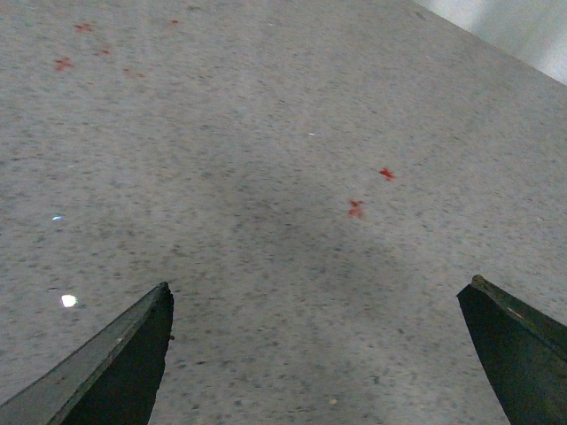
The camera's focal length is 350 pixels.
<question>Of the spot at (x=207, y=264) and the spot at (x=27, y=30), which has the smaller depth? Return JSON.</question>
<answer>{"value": "spot at (x=207, y=264)"}</answer>
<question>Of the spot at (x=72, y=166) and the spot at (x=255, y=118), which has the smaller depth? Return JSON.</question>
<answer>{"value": "spot at (x=72, y=166)"}</answer>
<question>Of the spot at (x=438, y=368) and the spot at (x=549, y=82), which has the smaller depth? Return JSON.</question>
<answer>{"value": "spot at (x=438, y=368)"}</answer>
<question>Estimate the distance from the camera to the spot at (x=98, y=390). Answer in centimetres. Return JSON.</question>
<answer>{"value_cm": 6.7}</answer>
